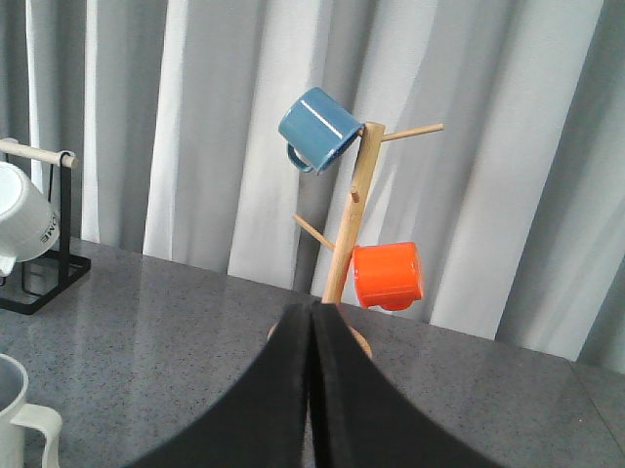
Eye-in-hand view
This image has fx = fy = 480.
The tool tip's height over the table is 29 cm.
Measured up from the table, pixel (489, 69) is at 36 cm.
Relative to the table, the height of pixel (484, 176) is 23 cm.
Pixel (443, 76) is 34 cm above the table.
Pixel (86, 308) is 0 cm above the table.
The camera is 36 cm above the table.
